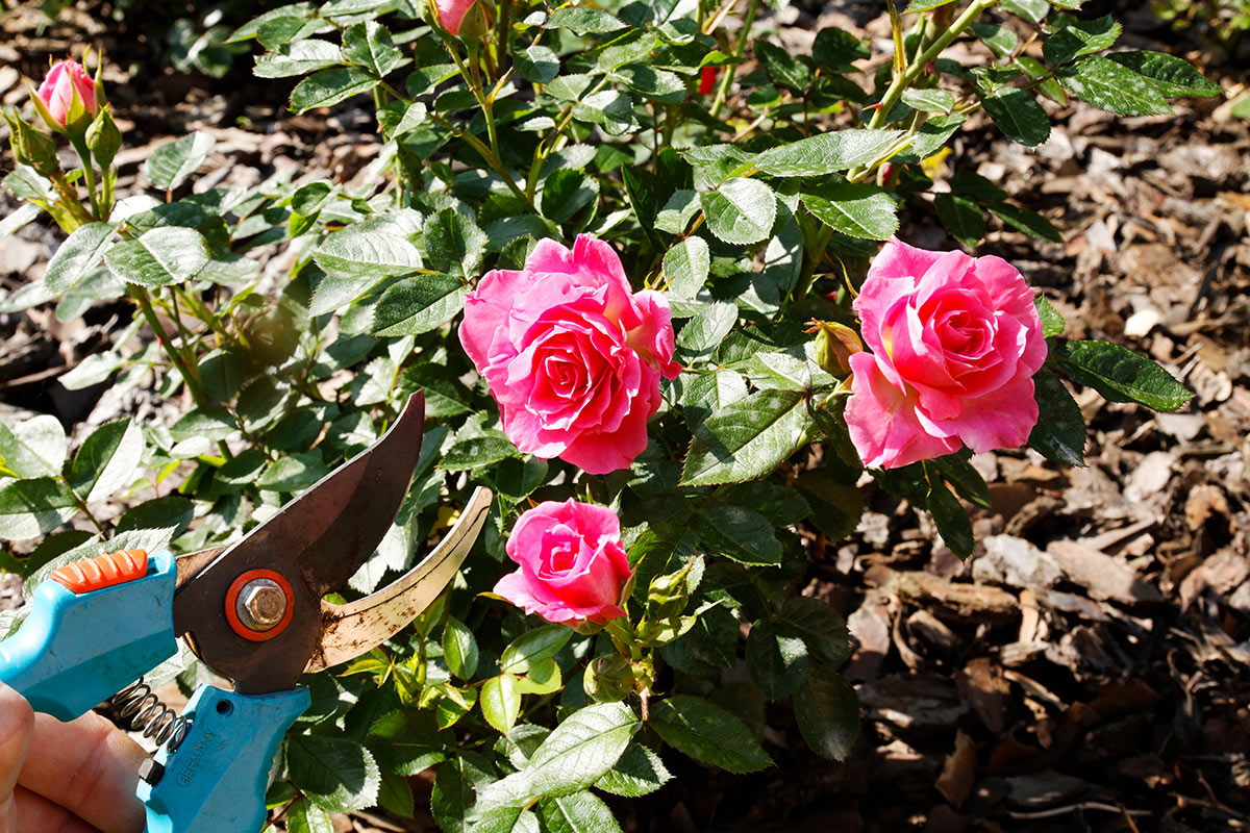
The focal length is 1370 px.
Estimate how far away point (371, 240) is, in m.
0.40
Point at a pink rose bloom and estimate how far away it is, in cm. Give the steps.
Position in the image: (570, 352)
Opposite edges: (527, 260), (625, 468)
Size in the image = √((625 − 527)² + (468 − 260)²) = 230 px
Physical size ≈ 5.5 cm
Depth = focal length × physical size ÷ size in the image = 1370 × 5.5 ÷ 230 = 32.8 cm
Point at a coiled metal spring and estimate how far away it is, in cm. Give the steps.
Position in the image: (151, 715)
Opposite edges: (118, 692), (182, 739)
Size in the image = √((182 − 118)² + (739 − 692)²) = 79 px
Physical size ≈ 2.0 cm
Depth = focal length × physical size ÷ size in the image = 1370 × 2.0 ÷ 79 = 34.7 cm
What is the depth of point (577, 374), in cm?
32.0
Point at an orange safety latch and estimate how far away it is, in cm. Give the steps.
Position in the image: (102, 571)
Opposite edges: (54, 580), (146, 561)
Size in the image = √((146 − 54)² + (580 − 561)²) = 94 px
Physical size ≈ 2.3 cm
Depth = focal length × physical size ÷ size in the image = 1370 × 2.3 ÷ 94 = 33.5 cm
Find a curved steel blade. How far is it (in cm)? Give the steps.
Position in the image: (301, 558)
Opposite edges: (208, 663), (424, 399)
Size in the image = √((424 − 208)² + (663 − 399)²) = 341 px
Physical size ≈ 8.8 cm
Depth = focal length × physical size ÷ size in the image = 1370 × 8.8 ÷ 341 = 35.4 cm
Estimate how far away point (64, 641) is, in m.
0.32
